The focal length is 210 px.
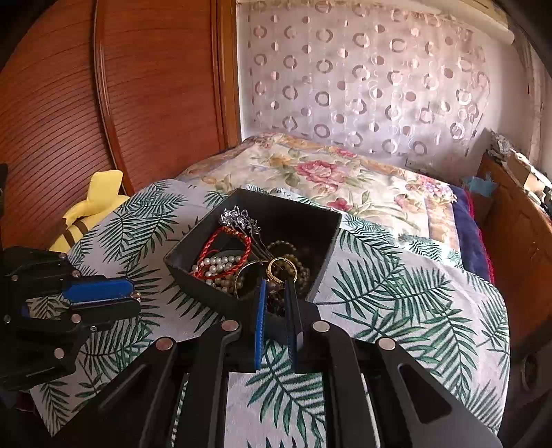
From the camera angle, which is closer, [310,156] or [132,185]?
[132,185]

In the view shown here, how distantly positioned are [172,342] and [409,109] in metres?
2.019

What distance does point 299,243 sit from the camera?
0.797ft

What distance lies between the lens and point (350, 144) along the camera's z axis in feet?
5.845

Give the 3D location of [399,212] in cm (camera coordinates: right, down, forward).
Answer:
(51.8, -8.4, 77.6)

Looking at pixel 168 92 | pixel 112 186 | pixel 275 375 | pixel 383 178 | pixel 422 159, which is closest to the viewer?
pixel 275 375

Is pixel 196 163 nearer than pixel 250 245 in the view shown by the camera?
No

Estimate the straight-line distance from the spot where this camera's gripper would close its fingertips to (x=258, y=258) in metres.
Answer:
0.085

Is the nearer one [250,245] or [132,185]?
[250,245]

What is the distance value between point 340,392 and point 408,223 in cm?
85.3

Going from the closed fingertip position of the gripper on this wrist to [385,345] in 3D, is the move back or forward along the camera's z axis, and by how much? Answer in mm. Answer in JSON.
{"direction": "back", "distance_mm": 66}

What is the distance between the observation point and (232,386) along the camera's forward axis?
140mm

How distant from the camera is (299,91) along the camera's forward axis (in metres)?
1.656

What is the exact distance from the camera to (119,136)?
2.098 feet

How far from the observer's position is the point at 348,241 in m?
0.260

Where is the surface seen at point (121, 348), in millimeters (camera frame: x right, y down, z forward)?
(-159, 120, 153)

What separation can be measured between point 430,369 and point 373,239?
0.590 ft

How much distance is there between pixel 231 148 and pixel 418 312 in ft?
4.260

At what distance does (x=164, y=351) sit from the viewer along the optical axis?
6.1cm

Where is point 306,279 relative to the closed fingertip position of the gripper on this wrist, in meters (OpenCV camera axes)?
(0.029, 0.007, 0.064)

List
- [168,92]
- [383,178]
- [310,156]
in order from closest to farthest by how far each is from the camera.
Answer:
[168,92], [383,178], [310,156]

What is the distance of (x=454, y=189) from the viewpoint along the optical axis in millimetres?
921

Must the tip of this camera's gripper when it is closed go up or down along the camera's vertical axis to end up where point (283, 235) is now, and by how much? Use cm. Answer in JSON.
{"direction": "up", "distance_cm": 3.3}

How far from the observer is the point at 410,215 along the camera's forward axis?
0.761m

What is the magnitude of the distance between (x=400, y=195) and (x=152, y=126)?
1211 millimetres

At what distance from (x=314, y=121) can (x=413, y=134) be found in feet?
3.057

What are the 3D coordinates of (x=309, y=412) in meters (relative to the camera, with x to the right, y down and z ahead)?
(0.028, 0.142, 0.121)
